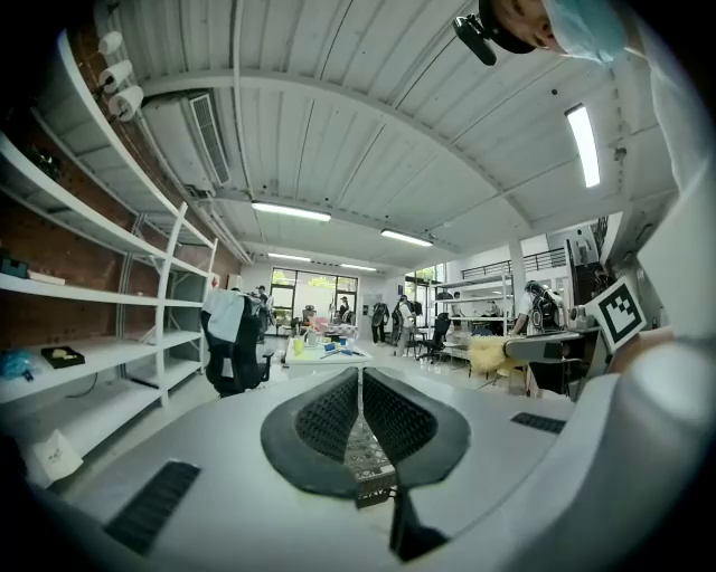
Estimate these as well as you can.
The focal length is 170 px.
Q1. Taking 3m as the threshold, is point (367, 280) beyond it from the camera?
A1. yes

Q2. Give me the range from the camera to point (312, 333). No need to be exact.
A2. 139cm

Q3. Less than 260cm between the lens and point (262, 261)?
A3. no

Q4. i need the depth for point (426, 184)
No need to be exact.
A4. 213cm

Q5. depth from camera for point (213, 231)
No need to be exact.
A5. 277cm

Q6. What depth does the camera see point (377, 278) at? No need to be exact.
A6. 550cm

